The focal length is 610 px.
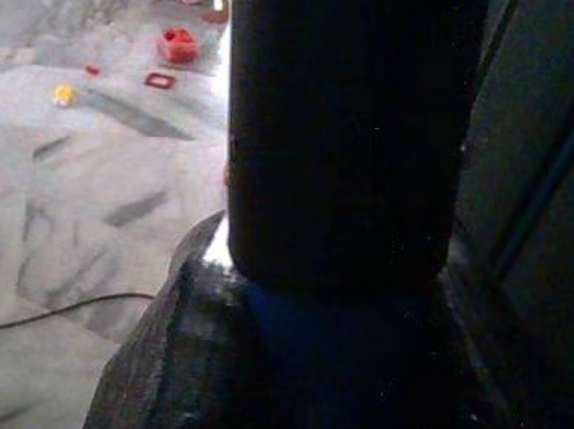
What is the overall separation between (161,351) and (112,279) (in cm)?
104.6

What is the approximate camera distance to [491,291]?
70mm

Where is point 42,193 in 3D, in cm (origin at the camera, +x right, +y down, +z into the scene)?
(-48.2, -4.2, 119.7)

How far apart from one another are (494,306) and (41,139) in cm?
139.1

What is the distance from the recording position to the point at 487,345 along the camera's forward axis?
0.064 meters

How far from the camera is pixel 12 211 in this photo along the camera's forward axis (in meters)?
1.142

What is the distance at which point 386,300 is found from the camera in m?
0.064

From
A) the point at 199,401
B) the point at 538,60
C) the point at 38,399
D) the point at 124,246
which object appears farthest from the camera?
the point at 124,246

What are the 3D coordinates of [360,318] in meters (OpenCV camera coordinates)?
(0.008, 0.011, 0.064)

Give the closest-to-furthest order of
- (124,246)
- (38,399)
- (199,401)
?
(199,401) < (38,399) < (124,246)

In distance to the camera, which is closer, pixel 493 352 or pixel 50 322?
pixel 493 352

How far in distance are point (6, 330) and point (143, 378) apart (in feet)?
3.259

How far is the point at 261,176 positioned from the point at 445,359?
0.026m

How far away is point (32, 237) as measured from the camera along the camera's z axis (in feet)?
3.611

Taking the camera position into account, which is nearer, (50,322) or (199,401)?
(199,401)

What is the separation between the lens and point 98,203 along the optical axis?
3.949 feet

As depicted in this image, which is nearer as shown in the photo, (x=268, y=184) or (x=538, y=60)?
(x=268, y=184)

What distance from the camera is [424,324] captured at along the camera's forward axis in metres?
0.067

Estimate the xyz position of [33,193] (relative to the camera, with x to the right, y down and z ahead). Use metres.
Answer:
(-0.499, -0.042, 1.192)

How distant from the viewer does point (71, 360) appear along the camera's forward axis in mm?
925

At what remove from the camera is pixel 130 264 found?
3.597 ft

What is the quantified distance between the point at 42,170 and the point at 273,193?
1.292m

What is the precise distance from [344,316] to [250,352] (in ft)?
0.034
